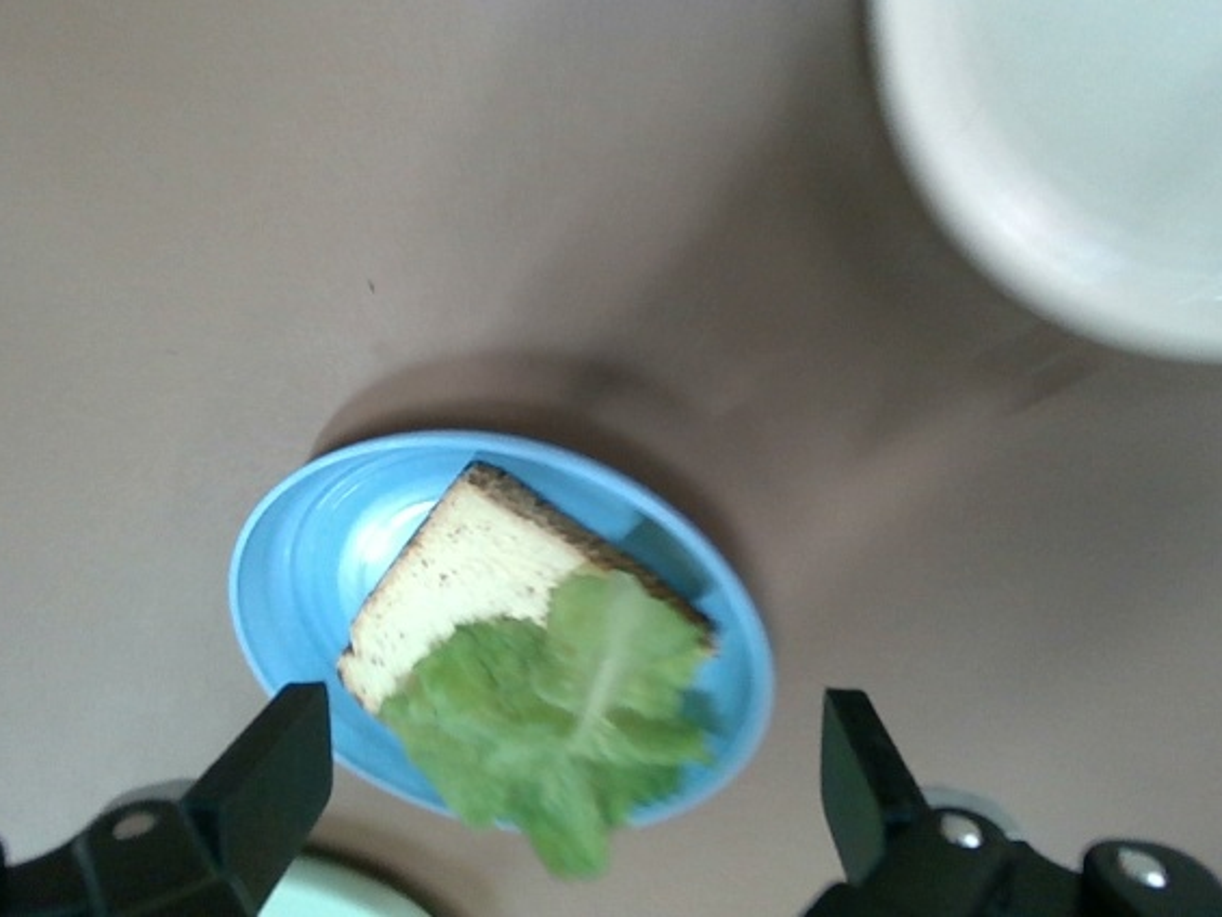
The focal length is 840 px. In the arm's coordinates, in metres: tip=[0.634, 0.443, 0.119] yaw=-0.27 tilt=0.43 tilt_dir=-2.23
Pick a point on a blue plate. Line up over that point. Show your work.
Blue plate: at (323, 537)
Where the gripper would land: (666, 397)
Gap right in the picture ≈ -0.126 m
Gap up in the picture ≈ -0.062 m
Picture right, in the arm's axes = (cos(yaw), sin(yaw)) = (cos(-0.27), sin(-0.27)) = (0.964, -0.267)
Picture up, in the arm's axes = (-sin(yaw), cos(yaw)) = (0.267, 0.964)
Move = gap right × picture right + gap up × picture up = -0.126 × (0.964, -0.267) + (-0.062) × (0.267, 0.964) = (-0.138, -0.026) m
New position = tip + move = (0.634, 0.443) + (-0.138, -0.026) = (0.496, 0.417) m
Distance to move = √((-0.138)² + (-0.026)²) = 0.140 m
Lined up already (within 0.02 m)? 0.140 ≥ 0.02, so no
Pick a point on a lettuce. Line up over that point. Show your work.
Lettuce: at (554, 727)
Where the gripper would land: (666, 397)
Gap right in the picture ≈ -0.036 m
Gap up in the picture ≈ -0.118 m
Picture right, in the arm's axes = (cos(yaw), sin(yaw)) = (cos(-0.27), sin(-0.27)) = (0.964, -0.267)
Picture up, in the arm's axes = (-sin(yaw), cos(yaw)) = (0.267, 0.964)
Move = gap right × picture right + gap up × picture up = -0.036 × (0.964, -0.267) + (-0.118) × (0.267, 0.964) = (-0.066, -0.104) m
New position = tip + move = (0.634, 0.443) + (-0.066, -0.104) = (0.568, 0.339) m
Distance to move = √((-0.066)² + (-0.104)²) = 0.123 m
Lined up already (within 0.02 m)? 0.123 ≥ 0.02, so no
